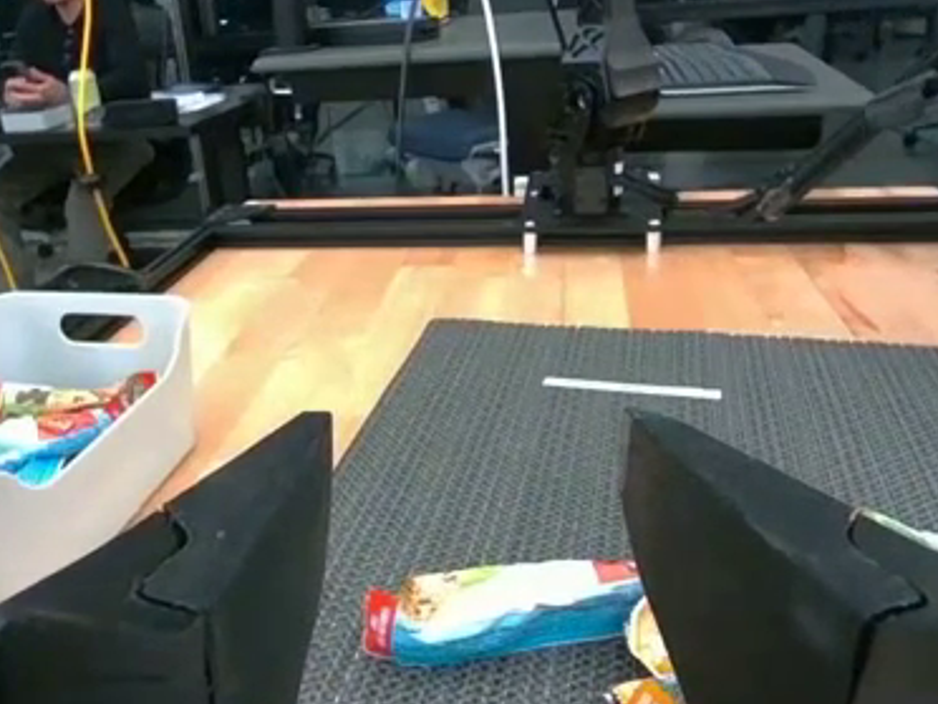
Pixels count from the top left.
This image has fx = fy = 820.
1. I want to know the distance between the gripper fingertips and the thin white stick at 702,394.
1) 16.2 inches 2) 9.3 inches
1)
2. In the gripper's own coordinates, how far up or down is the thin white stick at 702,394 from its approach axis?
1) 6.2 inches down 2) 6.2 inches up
1)
